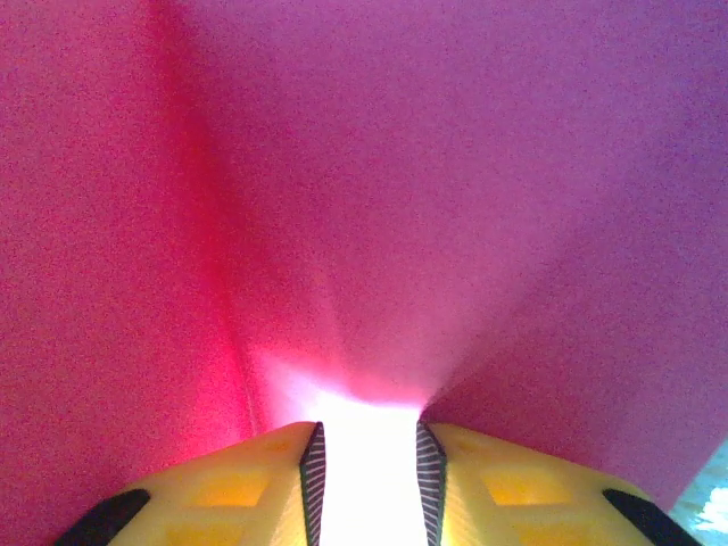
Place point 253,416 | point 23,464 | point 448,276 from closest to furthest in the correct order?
point 23,464 < point 448,276 < point 253,416

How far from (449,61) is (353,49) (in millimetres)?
14

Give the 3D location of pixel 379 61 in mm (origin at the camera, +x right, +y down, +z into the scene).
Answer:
(2, -31, 63)

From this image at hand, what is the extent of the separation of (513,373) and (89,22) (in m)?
0.086

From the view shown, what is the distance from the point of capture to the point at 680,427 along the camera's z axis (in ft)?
0.236

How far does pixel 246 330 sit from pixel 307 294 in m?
0.019

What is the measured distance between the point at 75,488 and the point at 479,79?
0.080m

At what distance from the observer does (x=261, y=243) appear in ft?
0.283

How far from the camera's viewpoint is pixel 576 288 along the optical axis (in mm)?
69

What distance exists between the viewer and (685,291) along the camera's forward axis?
0.207ft

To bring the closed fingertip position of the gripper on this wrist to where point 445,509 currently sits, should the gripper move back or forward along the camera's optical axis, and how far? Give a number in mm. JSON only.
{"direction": "back", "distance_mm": 27}

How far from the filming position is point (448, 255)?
74mm

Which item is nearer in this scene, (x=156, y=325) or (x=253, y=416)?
(x=156, y=325)

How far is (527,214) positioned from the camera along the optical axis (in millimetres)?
66

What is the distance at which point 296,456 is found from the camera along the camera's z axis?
7.3cm

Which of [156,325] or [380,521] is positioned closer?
[156,325]

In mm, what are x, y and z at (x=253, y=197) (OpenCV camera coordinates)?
(-21, -15, 82)

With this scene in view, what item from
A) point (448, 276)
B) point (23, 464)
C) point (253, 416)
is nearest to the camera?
point (23, 464)

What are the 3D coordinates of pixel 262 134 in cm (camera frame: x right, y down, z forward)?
(-1.8, -2.4, 7.6)

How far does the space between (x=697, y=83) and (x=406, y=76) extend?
0.035 meters

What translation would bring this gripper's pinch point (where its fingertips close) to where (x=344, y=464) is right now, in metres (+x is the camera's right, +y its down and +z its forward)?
(-0.007, 0.011, 0.015)

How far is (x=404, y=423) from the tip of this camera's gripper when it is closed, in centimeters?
0.8

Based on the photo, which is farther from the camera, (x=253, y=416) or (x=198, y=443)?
(x=253, y=416)

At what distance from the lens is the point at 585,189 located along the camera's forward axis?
0.062 m

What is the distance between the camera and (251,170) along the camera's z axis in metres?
0.080

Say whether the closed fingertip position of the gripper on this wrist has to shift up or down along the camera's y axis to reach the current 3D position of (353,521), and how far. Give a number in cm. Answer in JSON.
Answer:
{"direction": "down", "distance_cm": 3.0}

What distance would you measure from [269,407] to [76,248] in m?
0.059
